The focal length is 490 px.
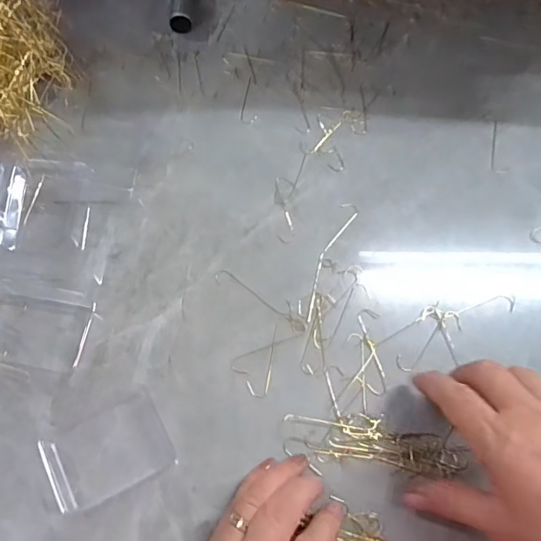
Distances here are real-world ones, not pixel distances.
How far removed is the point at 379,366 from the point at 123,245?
0.214 meters

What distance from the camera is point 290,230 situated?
0.402m

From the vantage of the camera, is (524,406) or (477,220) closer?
(524,406)

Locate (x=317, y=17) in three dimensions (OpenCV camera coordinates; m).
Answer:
(0.045, -0.263, 0.515)

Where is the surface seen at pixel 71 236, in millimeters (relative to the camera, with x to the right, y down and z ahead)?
(-161, -27, 372)

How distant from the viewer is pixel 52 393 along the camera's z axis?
0.321 metres

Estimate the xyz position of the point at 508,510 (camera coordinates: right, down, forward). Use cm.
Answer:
(11.9, 12.3, 26.9)

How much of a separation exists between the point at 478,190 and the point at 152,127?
29.0 cm

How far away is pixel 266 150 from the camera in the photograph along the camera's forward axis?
0.435 meters

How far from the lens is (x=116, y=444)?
1.039 ft

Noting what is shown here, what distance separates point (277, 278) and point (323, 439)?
12.1cm

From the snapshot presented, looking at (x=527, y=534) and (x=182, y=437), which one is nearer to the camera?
(x=527, y=534)

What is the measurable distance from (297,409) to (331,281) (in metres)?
0.103

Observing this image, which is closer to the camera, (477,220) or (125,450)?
(125,450)

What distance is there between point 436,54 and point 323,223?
0.238 meters

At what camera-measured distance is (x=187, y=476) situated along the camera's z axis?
0.312 meters

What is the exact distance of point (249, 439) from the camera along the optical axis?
328 mm

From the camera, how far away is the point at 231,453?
322 mm

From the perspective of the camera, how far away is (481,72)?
0.506 meters

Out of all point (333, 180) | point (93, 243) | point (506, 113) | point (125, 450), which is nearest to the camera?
point (125, 450)

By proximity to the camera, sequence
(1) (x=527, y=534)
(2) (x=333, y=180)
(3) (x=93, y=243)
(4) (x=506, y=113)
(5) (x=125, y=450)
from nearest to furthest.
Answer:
(1) (x=527, y=534), (5) (x=125, y=450), (3) (x=93, y=243), (2) (x=333, y=180), (4) (x=506, y=113)

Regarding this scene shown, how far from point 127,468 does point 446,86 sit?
1.446ft

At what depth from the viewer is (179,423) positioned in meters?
0.325
